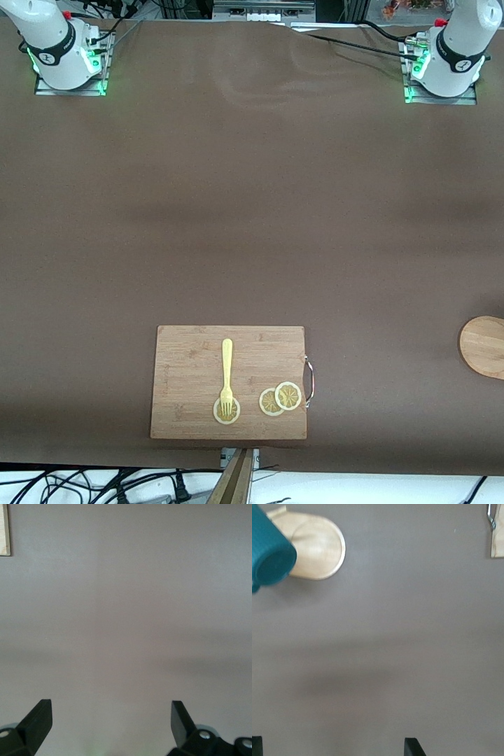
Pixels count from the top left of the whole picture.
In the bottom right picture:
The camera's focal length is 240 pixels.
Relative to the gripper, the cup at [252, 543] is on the left.
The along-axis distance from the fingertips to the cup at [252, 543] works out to 170 mm.
